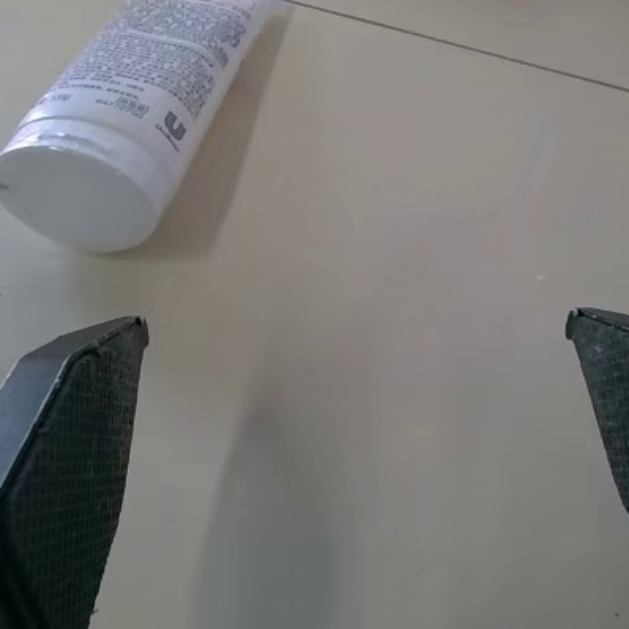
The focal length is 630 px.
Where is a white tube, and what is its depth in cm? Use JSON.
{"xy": [90, 169], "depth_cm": 14.8}
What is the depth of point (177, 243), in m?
0.174
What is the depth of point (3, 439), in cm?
6.1
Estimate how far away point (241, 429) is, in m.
0.138
